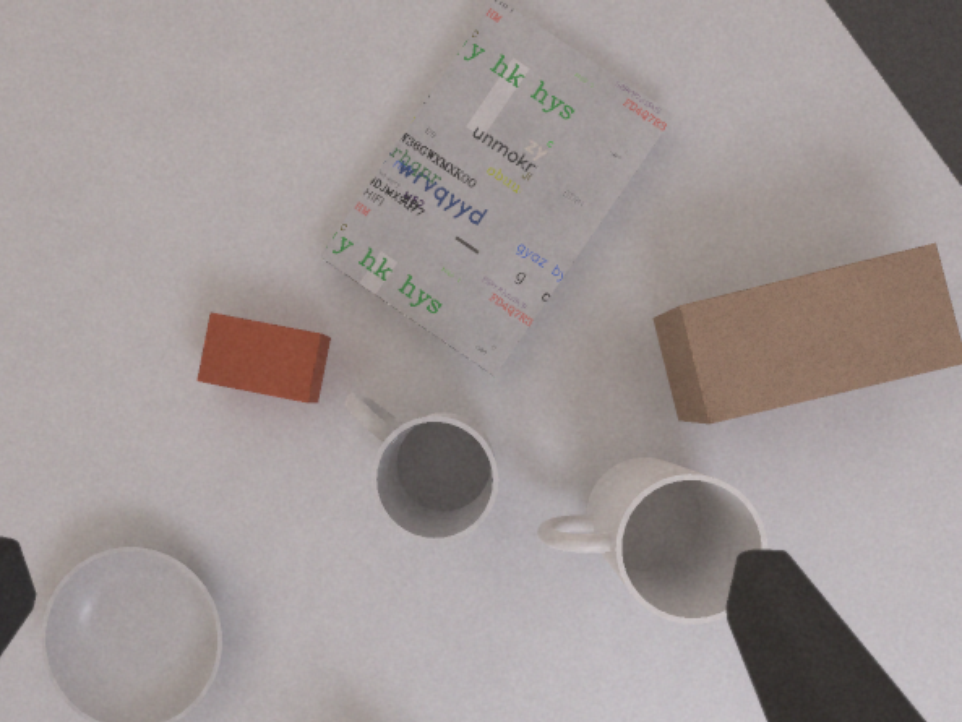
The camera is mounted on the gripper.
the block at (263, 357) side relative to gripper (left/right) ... left
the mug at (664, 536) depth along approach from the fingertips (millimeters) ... 312
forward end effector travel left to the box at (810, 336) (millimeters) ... 313
